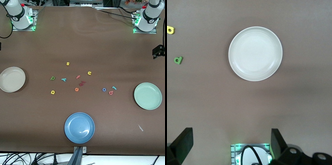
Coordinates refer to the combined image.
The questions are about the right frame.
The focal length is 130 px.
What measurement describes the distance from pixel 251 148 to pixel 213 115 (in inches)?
9.75

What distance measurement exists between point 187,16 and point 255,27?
24.1 cm

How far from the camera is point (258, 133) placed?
2.095 feet

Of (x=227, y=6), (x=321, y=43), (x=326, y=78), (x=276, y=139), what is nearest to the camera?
(x=276, y=139)

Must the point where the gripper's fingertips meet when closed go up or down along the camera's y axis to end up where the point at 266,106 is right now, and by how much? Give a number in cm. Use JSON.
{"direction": "down", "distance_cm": 4.5}

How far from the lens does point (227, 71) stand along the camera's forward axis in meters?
0.526

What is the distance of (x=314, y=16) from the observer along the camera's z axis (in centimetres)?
48.1

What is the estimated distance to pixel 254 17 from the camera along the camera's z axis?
1.534 feet

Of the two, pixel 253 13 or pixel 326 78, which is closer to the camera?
pixel 253 13

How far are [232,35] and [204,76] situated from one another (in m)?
0.195

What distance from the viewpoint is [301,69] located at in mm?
544

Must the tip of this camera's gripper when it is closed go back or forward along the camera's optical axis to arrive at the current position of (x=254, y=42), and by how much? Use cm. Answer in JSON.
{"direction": "forward", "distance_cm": 33.0}

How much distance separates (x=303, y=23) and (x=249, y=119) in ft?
1.455

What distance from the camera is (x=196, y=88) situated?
541mm

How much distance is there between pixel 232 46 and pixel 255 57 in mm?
95

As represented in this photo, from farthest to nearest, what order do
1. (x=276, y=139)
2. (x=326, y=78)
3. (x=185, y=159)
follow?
(x=185, y=159) → (x=326, y=78) → (x=276, y=139)

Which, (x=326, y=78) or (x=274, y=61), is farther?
(x=326, y=78)

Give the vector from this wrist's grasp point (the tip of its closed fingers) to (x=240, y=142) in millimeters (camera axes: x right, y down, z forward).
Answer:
(-25, 235, 488)

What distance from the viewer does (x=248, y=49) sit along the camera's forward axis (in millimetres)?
500

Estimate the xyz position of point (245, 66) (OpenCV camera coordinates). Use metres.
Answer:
(-0.017, -0.064, 0.520)

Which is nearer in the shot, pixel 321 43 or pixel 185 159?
pixel 321 43

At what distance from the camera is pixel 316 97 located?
0.592 metres

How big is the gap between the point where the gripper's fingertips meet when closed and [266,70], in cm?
39.3

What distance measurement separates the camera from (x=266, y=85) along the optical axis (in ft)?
1.830

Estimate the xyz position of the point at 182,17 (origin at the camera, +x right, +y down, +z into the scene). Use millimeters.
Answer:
(-233, -227, 448)

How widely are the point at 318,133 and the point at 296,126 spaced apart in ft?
0.400

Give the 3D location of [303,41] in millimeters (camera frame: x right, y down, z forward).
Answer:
(203, -154, 508)
